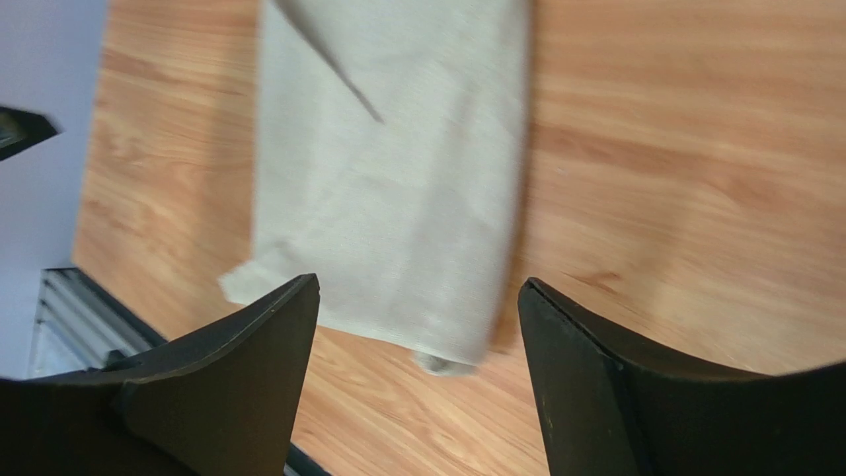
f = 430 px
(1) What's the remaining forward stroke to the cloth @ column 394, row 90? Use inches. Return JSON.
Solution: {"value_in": 7.3}
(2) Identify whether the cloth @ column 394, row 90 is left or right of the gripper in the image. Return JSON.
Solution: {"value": "left"}
